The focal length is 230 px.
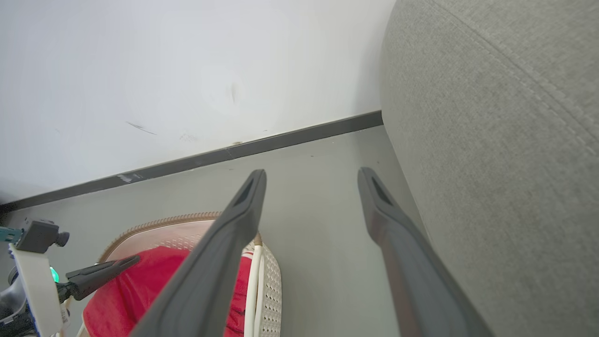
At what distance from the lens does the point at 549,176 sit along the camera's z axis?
0.110m

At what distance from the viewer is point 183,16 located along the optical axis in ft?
1.164

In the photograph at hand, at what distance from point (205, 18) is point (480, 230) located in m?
0.436

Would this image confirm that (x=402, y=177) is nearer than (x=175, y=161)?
Yes

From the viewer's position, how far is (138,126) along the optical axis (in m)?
0.532

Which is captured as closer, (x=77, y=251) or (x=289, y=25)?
(x=289, y=25)

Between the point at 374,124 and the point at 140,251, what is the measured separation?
0.537 m

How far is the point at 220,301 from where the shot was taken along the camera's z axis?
0.062m

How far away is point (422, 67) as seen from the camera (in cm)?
21.8

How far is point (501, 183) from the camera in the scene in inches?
5.33

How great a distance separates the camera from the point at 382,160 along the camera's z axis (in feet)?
1.631

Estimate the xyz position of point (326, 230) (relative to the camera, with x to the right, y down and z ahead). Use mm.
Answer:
(51, 123, 442)

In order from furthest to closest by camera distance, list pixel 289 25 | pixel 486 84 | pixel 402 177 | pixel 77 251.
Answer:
1. pixel 77 251
2. pixel 402 177
3. pixel 289 25
4. pixel 486 84

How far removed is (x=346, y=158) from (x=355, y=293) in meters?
0.273

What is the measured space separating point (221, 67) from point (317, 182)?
0.299 meters

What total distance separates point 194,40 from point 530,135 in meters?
0.444

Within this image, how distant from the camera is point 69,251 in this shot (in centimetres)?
59.8

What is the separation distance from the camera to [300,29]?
376 mm

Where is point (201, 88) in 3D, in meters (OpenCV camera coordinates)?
(-0.196, -0.152, 0.459)

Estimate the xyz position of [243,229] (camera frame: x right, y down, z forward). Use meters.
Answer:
(-0.020, 0.023, 0.082)

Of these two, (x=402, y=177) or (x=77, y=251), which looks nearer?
(x=402, y=177)

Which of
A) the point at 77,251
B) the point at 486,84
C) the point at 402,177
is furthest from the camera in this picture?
the point at 77,251

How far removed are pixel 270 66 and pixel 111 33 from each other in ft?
0.873
